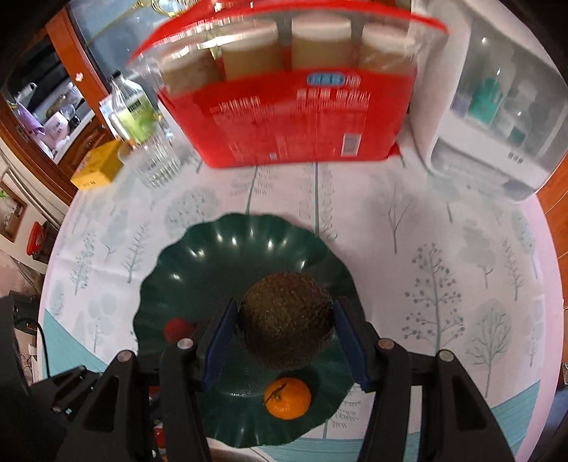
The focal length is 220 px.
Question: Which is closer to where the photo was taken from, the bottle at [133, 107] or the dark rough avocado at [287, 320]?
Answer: the dark rough avocado

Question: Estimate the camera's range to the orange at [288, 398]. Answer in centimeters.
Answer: approximately 14.1 cm

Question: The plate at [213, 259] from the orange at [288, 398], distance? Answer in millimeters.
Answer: approximately 159 mm

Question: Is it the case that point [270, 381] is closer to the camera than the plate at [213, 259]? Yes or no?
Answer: yes

